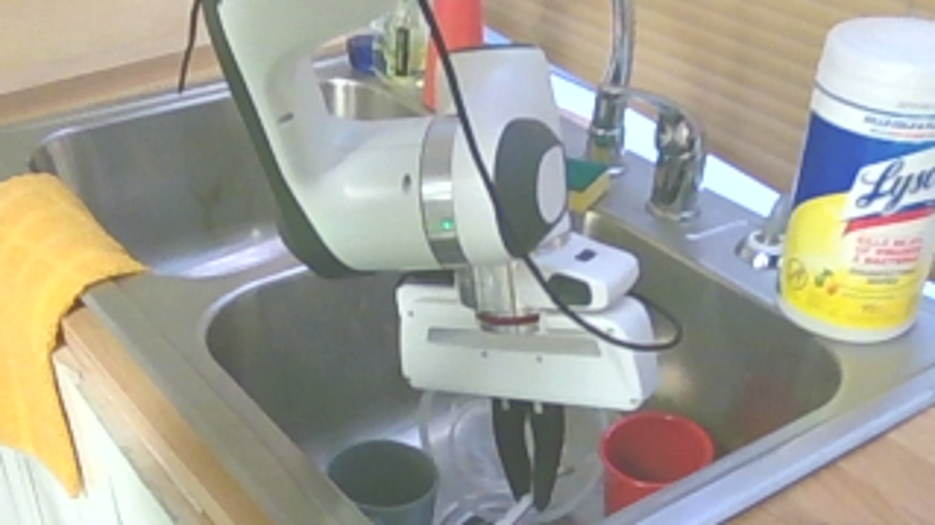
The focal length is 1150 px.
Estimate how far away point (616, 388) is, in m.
0.81
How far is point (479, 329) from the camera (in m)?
0.85
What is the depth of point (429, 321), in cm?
86.8
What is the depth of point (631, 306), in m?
0.80
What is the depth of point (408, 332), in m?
0.88
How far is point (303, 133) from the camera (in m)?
0.66
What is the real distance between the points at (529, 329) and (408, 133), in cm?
19.0
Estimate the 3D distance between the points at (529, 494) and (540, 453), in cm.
4.0
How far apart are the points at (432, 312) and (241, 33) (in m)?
0.32
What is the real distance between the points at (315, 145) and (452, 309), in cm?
20.6
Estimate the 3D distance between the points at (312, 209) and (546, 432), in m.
0.27
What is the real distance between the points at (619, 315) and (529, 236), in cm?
11.9
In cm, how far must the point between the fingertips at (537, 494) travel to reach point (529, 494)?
1.2
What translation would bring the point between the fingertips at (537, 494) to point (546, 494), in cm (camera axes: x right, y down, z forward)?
0.6, -0.1, -1.4
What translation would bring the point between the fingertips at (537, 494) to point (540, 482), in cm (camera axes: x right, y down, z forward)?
0.1, -1.1, -2.0
